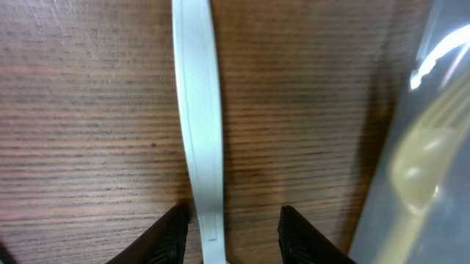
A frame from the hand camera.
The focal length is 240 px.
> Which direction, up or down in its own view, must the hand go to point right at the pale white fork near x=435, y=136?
up
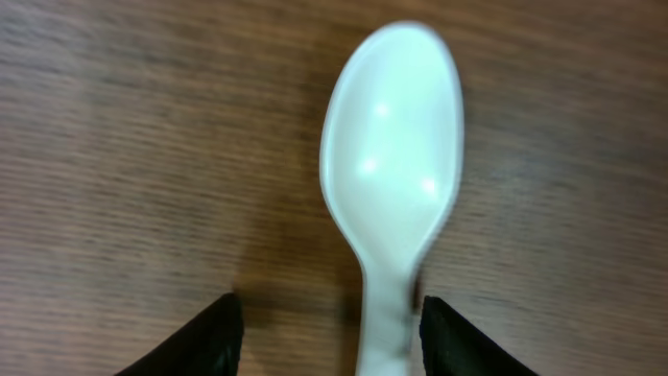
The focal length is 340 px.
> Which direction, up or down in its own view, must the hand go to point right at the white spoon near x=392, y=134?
up
